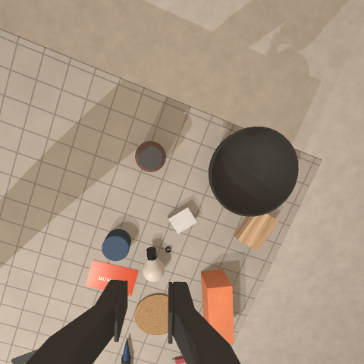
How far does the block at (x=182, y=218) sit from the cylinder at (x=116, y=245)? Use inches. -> 4.6 inches.
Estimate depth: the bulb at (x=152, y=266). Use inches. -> 13.6 inches.
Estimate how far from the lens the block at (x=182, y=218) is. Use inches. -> 13.8 inches.
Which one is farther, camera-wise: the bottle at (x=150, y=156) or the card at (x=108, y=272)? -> The card.
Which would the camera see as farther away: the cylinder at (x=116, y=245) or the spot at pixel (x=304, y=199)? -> The spot at pixel (x=304, y=199).
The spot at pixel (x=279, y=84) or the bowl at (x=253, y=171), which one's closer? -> The bowl at (x=253, y=171).
